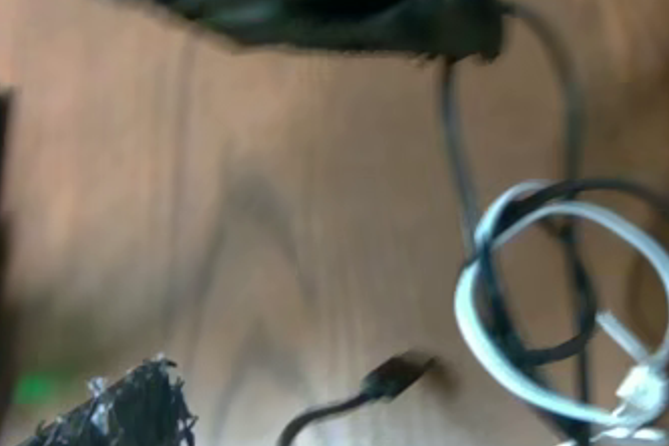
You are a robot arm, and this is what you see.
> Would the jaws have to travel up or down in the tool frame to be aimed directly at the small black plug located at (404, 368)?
down
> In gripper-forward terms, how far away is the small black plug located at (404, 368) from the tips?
around 16.5 centimeters
